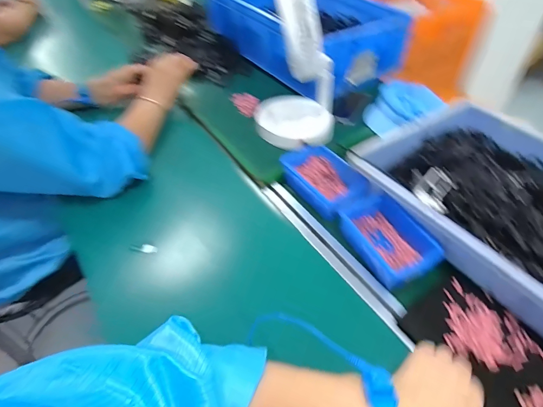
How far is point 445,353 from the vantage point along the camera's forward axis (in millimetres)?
360

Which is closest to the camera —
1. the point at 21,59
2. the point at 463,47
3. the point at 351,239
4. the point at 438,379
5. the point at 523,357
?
the point at 438,379

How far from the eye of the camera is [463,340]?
16.74 inches

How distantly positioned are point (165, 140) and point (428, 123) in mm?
606

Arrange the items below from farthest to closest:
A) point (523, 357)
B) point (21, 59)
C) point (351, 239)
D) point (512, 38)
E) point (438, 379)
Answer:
point (512, 38) → point (21, 59) → point (351, 239) → point (523, 357) → point (438, 379)

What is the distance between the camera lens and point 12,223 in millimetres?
676

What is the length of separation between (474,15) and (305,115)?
982 mm

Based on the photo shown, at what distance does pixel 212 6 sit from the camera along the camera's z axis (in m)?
0.981

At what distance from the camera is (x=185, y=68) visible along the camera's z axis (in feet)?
2.528

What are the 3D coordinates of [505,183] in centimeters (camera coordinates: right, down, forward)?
(38.9, -3.4, 53.0)

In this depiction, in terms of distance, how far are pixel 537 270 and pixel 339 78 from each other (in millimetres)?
591

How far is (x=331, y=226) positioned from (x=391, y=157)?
190 millimetres

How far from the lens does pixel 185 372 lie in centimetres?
28.1

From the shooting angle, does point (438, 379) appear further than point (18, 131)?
No

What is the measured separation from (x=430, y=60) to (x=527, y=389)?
1.295 meters

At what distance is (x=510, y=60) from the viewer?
65.60 inches

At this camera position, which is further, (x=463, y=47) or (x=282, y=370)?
(x=463, y=47)

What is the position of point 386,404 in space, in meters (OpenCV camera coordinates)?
(0.099, 0.171, 0.289)

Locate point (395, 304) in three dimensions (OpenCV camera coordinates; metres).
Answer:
(0.180, 0.144, 0.479)

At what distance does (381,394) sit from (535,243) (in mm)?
340

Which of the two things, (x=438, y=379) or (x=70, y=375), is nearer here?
(x=70, y=375)

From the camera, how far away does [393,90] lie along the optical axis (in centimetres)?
77.7

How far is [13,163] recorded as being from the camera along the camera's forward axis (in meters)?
0.607
